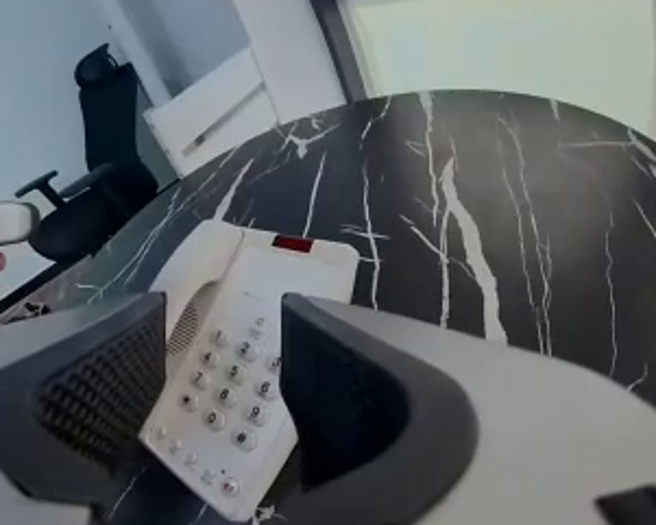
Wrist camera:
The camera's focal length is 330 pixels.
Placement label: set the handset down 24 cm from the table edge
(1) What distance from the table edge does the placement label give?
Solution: 24 cm
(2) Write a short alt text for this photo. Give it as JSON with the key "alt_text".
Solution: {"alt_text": "Gripper jaws reaching around a white push-button telephone on a black marble-patterned table, with an office chair behind"}
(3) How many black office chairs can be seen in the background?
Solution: One chair
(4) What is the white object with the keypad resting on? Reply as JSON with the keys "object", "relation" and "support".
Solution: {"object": "white telephone", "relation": "on", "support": "black table with white veins"}
(5) How far into the scene is the phone located at x=229, y=404, counting from the camera? I need it in m.
Solution: About 0.221 m.
